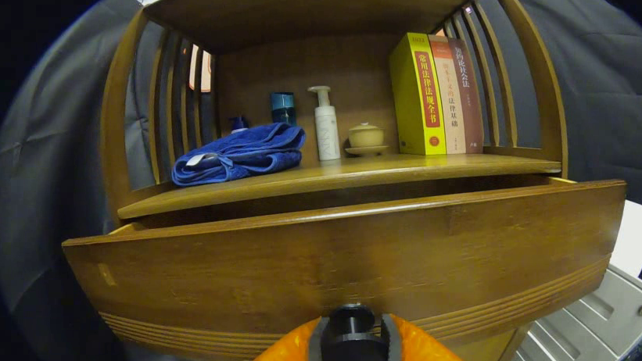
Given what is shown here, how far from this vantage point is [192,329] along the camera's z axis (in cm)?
15.1

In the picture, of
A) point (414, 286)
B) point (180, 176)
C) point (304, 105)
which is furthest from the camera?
point (304, 105)

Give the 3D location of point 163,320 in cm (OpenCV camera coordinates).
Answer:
(-13.9, 12.3, 15.3)

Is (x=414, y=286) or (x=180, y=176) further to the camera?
(x=180, y=176)

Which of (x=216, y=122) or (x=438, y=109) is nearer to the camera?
(x=438, y=109)

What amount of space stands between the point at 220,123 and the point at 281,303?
1.842 ft

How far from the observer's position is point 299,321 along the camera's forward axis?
0.142 metres

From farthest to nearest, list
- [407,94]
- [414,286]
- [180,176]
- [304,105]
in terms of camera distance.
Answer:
[304,105], [407,94], [180,176], [414,286]

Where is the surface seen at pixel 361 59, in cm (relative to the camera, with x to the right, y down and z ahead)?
(8.7, -35.0, 56.8)

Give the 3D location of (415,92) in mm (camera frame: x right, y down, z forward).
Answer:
(162, -190, 419)

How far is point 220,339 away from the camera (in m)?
0.149

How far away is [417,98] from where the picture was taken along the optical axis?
16.23 inches

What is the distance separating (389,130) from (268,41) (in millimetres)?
413

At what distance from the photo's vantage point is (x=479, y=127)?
40.0cm

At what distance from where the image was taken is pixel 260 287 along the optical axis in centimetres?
14.1

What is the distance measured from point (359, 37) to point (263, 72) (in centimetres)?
26.0

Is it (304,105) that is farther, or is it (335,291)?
(304,105)

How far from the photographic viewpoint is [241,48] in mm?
569

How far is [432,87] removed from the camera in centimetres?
39.9

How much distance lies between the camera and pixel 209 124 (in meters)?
0.548

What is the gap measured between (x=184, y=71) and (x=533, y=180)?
24.43 inches

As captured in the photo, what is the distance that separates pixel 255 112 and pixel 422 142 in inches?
15.29

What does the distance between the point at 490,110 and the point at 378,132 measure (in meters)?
0.225
